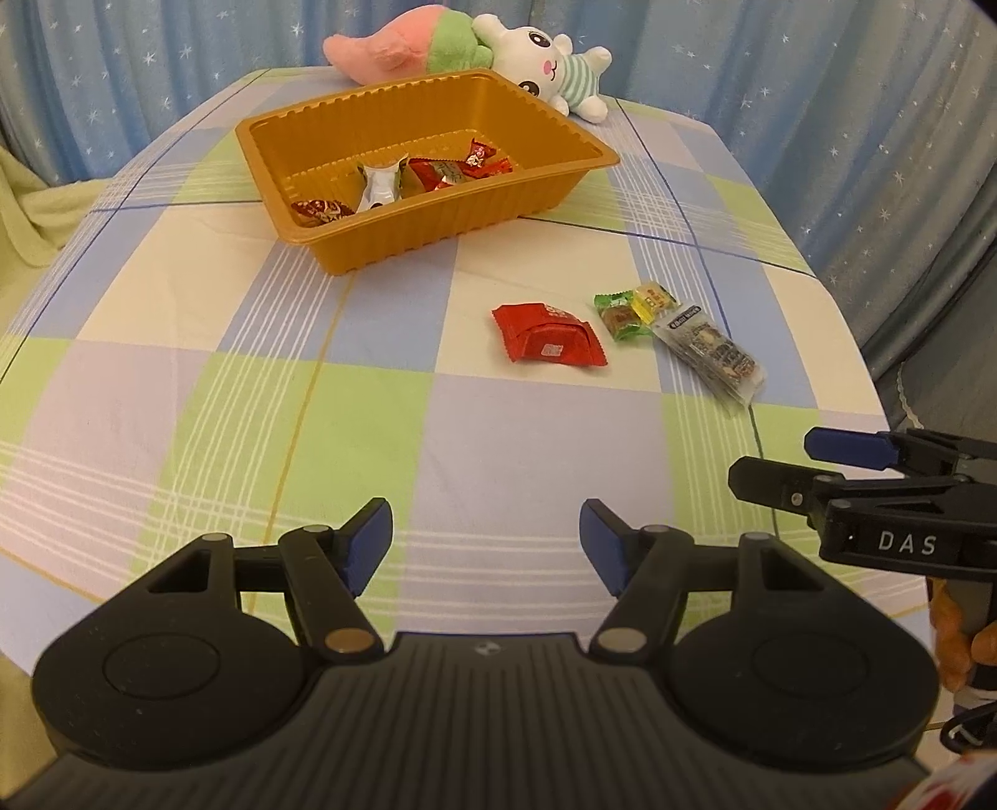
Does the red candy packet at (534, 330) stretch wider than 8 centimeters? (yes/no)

no

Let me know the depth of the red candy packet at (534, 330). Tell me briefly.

Approximately 27.5 centimeters.

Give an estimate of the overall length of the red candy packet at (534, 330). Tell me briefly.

Roughly 6.1 centimeters at its longest.

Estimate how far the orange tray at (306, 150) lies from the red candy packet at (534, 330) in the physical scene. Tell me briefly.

I get 29.5 centimeters.

